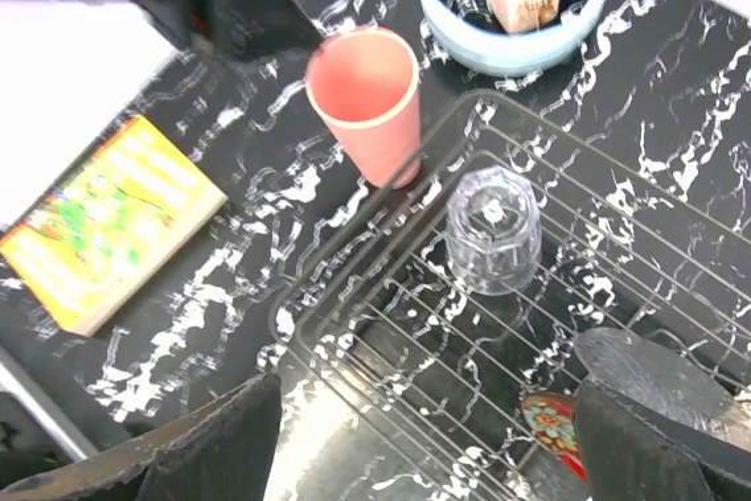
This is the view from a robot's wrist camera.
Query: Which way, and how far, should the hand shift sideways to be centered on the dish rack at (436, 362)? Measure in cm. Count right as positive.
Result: 1.0
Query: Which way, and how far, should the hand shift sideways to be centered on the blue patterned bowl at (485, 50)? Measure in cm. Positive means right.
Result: 5.9
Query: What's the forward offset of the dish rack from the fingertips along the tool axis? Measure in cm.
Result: 19.3
